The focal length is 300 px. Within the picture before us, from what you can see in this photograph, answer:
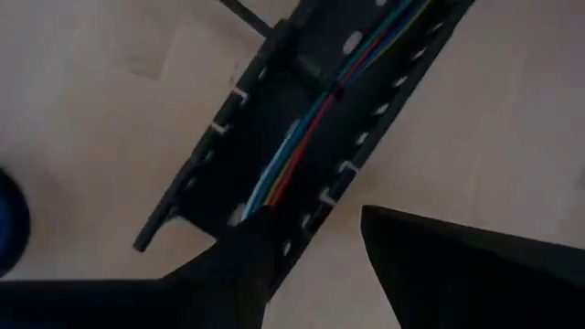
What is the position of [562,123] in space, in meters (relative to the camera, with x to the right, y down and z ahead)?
(0.132, -0.021, 0.144)

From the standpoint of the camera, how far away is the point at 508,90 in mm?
144

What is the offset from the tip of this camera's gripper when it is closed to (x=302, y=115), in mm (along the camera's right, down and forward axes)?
(-7, -42, 25)

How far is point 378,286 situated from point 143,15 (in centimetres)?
16.8

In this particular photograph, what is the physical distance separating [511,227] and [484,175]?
0.03 m

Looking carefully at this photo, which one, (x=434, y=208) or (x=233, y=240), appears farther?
(x=434, y=208)

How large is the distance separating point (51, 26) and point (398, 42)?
0.508 ft

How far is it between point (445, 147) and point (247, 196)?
9.8 centimetres

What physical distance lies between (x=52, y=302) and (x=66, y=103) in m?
0.13

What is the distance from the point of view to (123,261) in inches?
5.33

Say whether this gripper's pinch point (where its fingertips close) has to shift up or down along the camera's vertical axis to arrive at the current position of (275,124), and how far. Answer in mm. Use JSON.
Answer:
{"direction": "up", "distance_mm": 38}

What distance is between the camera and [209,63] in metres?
0.13

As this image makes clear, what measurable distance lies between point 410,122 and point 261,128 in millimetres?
72

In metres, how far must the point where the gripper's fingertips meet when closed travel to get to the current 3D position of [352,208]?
0.04

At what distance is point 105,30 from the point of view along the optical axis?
0.13 meters

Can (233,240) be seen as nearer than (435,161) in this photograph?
Yes

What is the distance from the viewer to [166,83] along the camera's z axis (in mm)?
133

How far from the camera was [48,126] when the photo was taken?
131 mm

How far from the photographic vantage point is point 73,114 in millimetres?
131

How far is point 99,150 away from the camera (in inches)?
5.20

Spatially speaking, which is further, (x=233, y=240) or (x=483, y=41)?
(x=483, y=41)

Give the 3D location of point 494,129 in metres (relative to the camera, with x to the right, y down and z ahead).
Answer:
(0.098, -0.018, 0.143)

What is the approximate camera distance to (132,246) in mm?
137

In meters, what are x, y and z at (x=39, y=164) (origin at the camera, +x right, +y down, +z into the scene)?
(-0.115, -0.001, 0.132)

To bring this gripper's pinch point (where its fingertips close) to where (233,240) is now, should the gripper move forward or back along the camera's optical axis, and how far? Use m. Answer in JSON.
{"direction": "back", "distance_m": 0.035}
